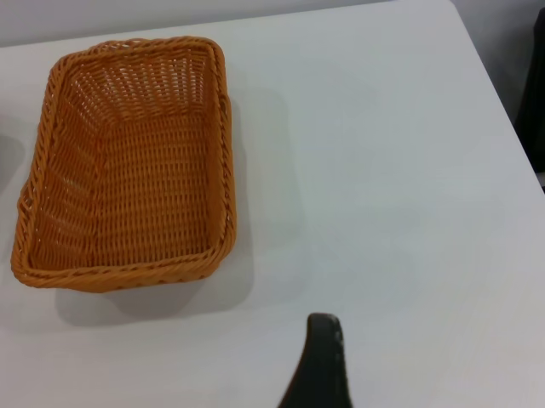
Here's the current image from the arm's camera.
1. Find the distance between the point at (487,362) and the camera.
455mm.
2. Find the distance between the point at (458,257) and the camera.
512mm.
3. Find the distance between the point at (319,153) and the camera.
598mm.
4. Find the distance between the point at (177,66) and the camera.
617mm.
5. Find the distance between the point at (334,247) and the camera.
530mm.
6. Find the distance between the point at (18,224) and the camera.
469mm.
